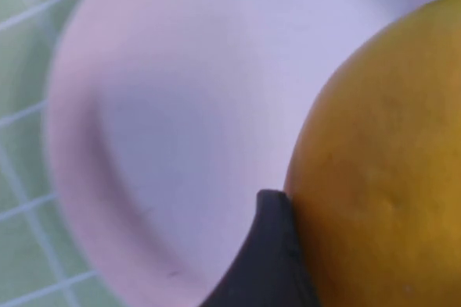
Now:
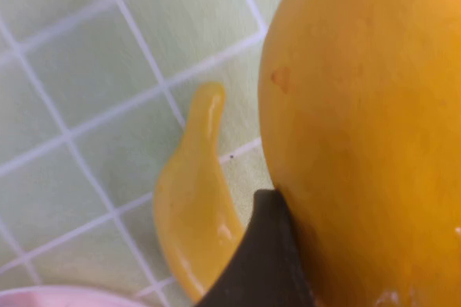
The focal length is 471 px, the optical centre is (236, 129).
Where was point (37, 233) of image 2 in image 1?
out of view
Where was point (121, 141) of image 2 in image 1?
out of view
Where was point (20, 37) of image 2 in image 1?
out of view
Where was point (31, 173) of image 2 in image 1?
out of view
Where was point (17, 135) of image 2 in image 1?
out of view
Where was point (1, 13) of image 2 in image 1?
out of view
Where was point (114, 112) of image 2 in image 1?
out of view
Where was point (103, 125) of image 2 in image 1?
out of view
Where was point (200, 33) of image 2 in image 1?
out of view
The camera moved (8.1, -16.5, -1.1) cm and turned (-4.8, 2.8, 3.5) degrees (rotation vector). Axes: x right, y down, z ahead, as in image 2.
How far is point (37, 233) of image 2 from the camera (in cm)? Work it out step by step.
In image 1: out of view, so can't triangulate
Depth by eye ~ 21.0 cm
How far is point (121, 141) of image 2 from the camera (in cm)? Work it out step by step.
In image 1: out of view, so can't triangulate
Depth by eye ~ 20.1 cm
